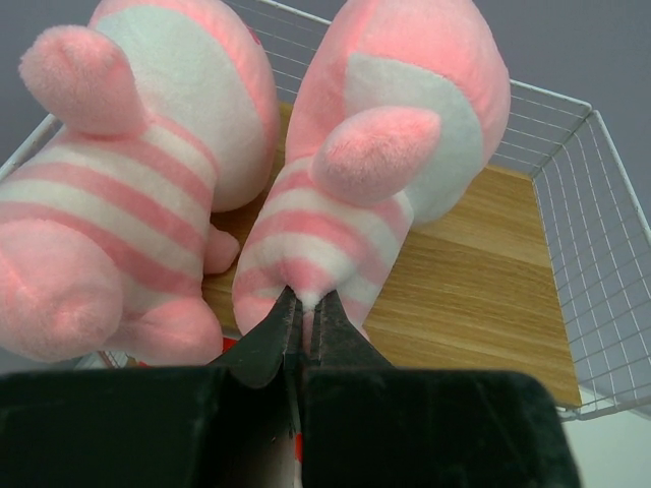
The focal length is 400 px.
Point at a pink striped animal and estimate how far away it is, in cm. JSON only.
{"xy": [161, 88], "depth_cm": 14.9}
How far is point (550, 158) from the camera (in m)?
0.316
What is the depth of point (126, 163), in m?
0.137
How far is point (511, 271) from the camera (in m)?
0.268
